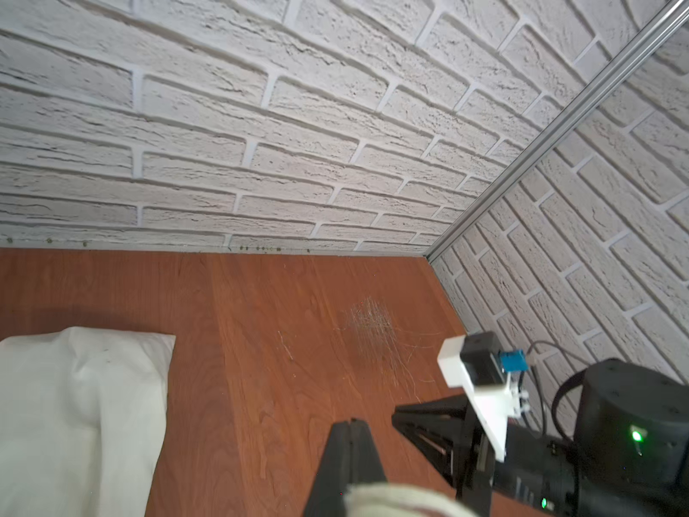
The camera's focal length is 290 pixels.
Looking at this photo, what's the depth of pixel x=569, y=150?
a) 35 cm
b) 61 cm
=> b)
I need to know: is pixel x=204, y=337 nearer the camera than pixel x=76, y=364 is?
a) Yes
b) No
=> b)
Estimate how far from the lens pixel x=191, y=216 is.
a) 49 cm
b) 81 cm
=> a)
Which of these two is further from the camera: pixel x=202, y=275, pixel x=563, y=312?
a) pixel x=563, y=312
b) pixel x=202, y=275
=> a)
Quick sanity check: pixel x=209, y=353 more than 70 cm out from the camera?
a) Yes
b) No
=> b)
